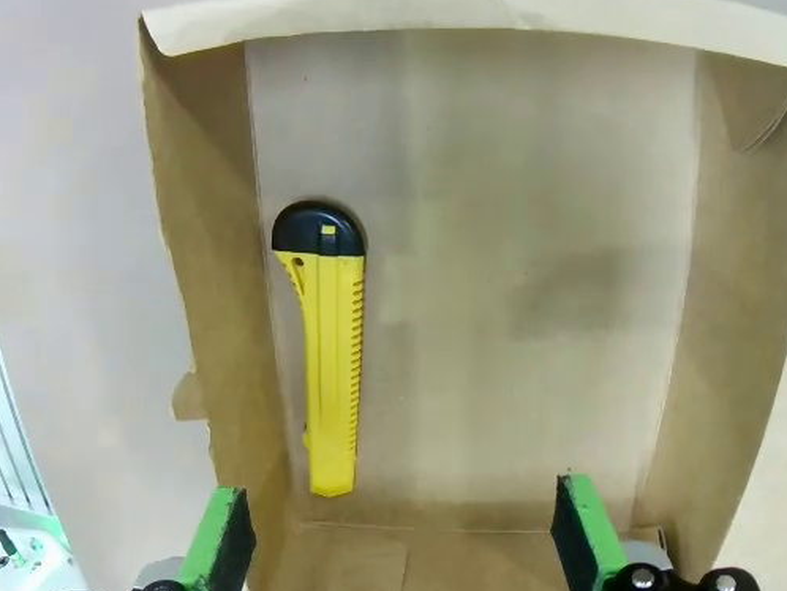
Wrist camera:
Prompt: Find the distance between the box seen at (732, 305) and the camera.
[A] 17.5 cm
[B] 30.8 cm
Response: [A]

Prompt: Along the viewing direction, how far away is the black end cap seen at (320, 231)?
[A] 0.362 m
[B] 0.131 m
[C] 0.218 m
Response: [C]

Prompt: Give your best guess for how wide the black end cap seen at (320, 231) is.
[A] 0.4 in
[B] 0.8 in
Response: [B]

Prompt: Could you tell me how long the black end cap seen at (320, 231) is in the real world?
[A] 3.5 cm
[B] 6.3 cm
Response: [A]

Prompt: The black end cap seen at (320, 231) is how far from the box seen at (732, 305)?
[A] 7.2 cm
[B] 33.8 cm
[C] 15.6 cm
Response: [C]

